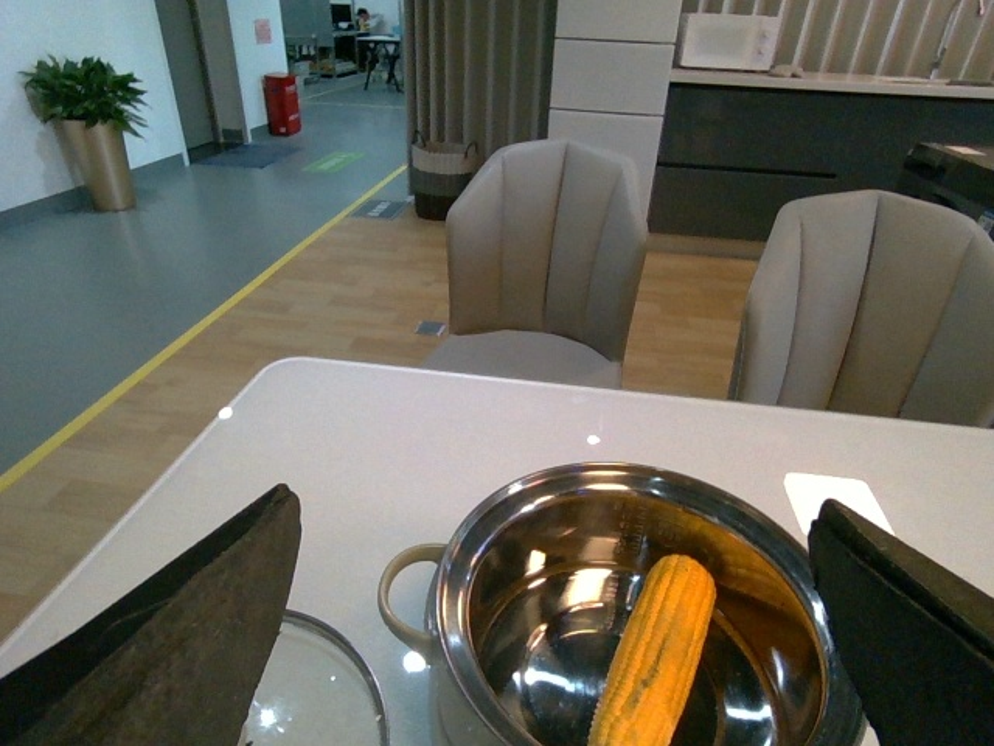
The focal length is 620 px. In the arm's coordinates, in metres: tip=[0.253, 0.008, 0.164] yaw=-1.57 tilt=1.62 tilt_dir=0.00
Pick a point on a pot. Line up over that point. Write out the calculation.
Pot: at (465, 544)
Going straight down, the gripper lands: below the image
Gap right in the image ≈ -0.020 m
Gap up in the image ≈ 0.219 m
Image right, in the arm's axes = (cos(yaw), sin(yaw)) = (cos(-1.57), sin(-1.57)) = (0.001, -1.000)
Image up, in the arm's axes = (-sin(yaw), cos(yaw)) = (1.000, 0.001)
Move = gap right * image right + gap up * image up = -0.020 * (0.001, -1.000) + 0.219 * (1.000, 0.001) = (0.219, 0.020) m
Target = tip + move = (0.253, 0.008) + (0.219, 0.020) = (0.472, 0.028) m
Distance to move = sqrt(0.219^2 + 0.020^2) = 0.220 m
Lined up before the move (within 0.02 m)? 0.220 >= 0.02, so no
